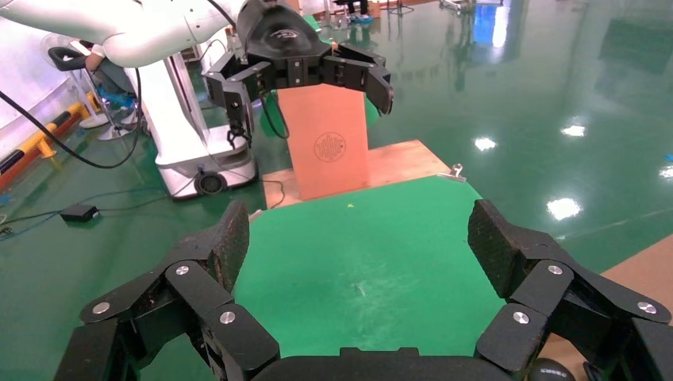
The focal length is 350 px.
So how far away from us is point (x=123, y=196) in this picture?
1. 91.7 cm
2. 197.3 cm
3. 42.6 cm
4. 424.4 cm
1.
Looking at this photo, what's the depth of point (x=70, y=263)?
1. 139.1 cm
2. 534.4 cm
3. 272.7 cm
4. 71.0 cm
4.
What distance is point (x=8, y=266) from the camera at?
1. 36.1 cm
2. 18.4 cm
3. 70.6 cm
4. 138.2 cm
3.
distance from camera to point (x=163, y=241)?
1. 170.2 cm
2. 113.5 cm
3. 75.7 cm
3.
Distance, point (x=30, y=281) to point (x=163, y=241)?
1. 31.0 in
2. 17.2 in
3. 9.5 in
3.
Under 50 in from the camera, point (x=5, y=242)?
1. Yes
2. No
1.
